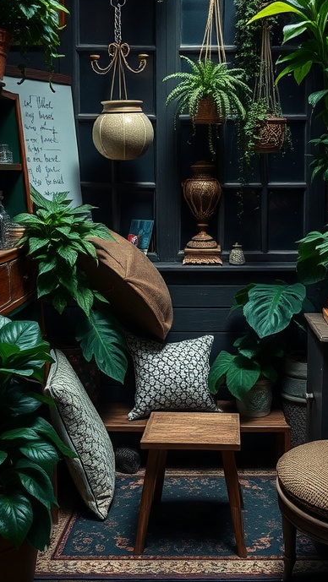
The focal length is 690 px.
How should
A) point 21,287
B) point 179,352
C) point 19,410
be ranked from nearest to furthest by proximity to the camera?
point 19,410
point 21,287
point 179,352

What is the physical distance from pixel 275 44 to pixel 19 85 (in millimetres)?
1321

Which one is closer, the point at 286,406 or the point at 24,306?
the point at 24,306

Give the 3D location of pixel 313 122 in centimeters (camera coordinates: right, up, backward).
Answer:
(78, 88, -354)

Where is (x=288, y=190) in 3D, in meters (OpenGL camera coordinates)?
(0.66, 0.53, -3.64)

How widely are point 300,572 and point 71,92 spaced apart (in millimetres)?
2468

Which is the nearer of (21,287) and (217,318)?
(21,287)

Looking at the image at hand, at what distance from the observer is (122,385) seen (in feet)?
12.3

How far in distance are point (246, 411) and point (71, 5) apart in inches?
88.2

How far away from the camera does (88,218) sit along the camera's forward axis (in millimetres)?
3418

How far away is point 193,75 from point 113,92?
1.63 ft

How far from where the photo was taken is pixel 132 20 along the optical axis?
3.52 m

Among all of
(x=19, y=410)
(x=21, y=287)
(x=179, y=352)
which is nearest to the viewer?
(x=19, y=410)

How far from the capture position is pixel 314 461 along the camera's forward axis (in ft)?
7.97

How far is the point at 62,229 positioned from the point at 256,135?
1122 millimetres

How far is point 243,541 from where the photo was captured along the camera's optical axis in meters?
2.76

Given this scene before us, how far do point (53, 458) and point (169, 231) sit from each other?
5.69 feet

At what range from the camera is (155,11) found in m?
3.49

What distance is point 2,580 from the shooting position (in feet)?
7.21

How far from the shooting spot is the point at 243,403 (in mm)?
3409

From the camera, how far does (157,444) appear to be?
2.72 m

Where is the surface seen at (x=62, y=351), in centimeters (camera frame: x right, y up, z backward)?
(-48, -28, -332)

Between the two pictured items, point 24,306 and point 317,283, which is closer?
point 24,306
